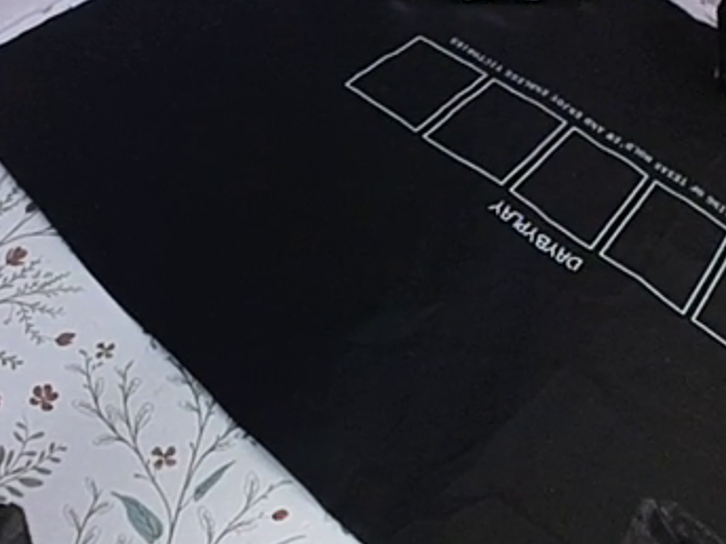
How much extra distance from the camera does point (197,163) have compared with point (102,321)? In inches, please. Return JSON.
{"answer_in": 2.9}
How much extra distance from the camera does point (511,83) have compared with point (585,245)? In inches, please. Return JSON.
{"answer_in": 3.6}
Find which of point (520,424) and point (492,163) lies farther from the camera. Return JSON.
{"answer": "point (492,163)"}
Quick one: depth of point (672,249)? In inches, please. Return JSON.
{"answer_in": 18.5}
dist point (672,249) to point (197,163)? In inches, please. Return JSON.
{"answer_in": 13.2}
